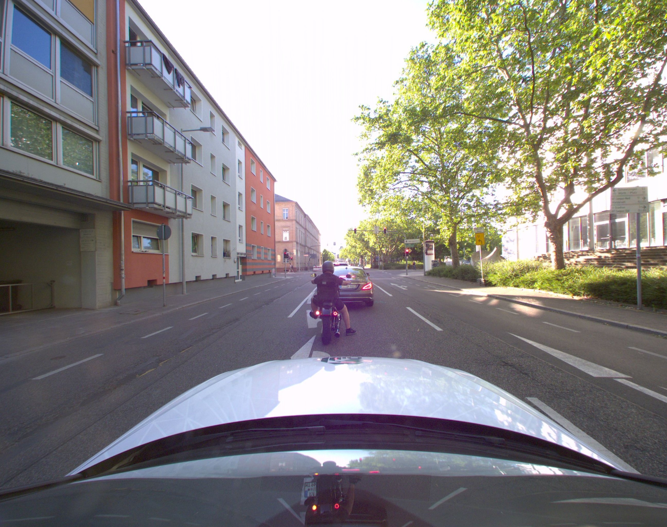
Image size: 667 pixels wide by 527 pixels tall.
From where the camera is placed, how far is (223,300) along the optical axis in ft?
37.6

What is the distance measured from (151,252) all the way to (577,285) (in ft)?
58.6

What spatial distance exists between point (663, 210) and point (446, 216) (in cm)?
1371

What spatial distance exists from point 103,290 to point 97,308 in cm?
65

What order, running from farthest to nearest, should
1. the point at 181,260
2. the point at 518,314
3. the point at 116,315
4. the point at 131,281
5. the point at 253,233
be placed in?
1. the point at 253,233
2. the point at 181,260
3. the point at 131,281
4. the point at 116,315
5. the point at 518,314

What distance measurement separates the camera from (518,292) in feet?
36.5

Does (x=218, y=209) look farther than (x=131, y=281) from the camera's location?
Yes

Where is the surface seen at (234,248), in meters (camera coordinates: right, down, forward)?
(-8.21, -1.05, 19.69)

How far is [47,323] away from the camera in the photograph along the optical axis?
276 inches

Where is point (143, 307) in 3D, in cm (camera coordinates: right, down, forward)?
(-726, 169, 932)

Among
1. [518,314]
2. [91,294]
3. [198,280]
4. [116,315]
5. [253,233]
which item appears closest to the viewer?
[518,314]

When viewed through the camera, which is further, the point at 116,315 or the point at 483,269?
the point at 483,269

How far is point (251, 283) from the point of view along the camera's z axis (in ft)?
67.0

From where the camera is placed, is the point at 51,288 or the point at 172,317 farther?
the point at 51,288

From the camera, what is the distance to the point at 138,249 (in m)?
10.9

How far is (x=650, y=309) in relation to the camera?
23.1ft

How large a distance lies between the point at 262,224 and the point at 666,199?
32324mm

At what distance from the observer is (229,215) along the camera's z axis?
19104mm

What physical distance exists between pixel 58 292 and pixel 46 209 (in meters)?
3.13

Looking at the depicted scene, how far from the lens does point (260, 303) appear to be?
33.8 feet

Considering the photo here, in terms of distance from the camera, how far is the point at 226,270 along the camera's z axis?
60.0ft

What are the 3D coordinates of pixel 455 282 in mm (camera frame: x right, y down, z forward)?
(8140, 1430, 17388)

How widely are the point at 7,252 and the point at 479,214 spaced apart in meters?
26.4
